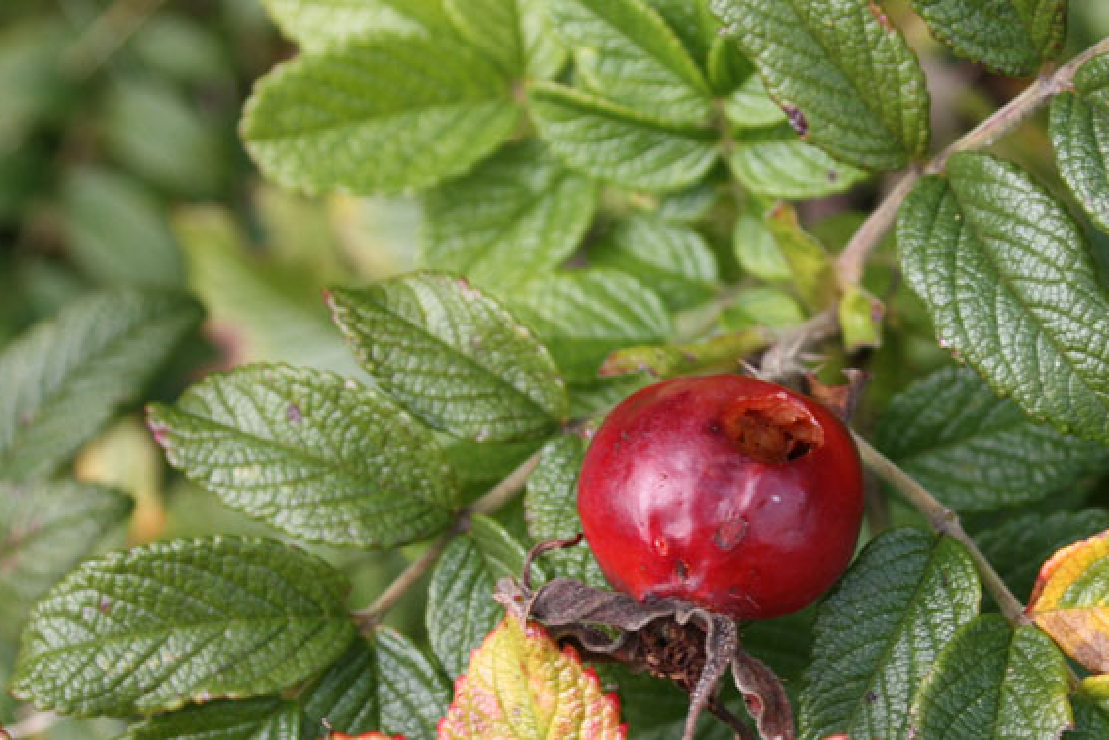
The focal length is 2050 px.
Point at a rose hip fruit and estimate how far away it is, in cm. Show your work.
Location: (722, 495)
Opposite edges: (580, 483), (858, 509)
Apparent size = sqrt((858 - 580)^2 + (509 - 483)^2) = 279 px
Physical size ≈ 2.4 cm
Depth = focal length * physical size / apparent size = 2050 * 2.4 / 279 = 17.6 cm
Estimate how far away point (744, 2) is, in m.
0.193
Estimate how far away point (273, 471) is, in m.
0.201
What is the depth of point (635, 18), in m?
0.215
